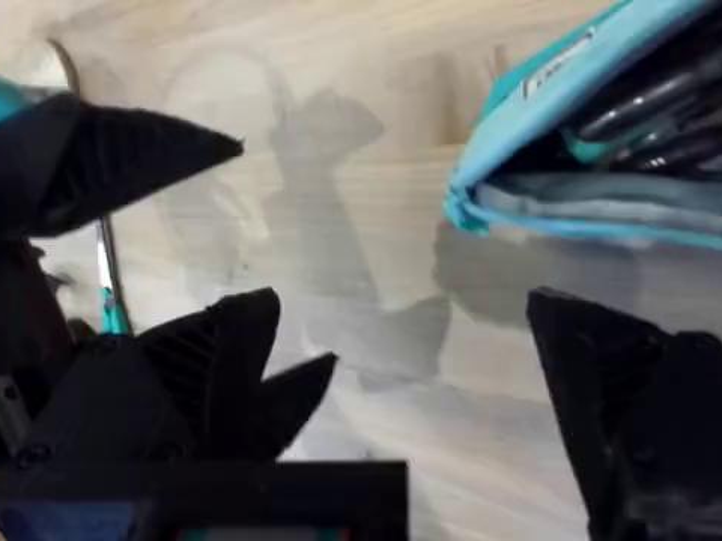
- camera to the surface at (181, 151) distance pls
Reply in plain English.
- The depth at the surface at (181, 151) is 0.230 m.
- I'm trying to tell which is farther from the camera, the surface at (503, 24) or the surface at (303, 235). Reply in plain English.
- Of the surface at (503, 24) and the surface at (303, 235), the camera is farther from the surface at (303, 235).
- Which is at less depth: the surface at (163, 175) or the surface at (509, 245)? Reply in plain English.
- Between the surface at (163, 175) and the surface at (509, 245), the one that comes first in depth is the surface at (163, 175).
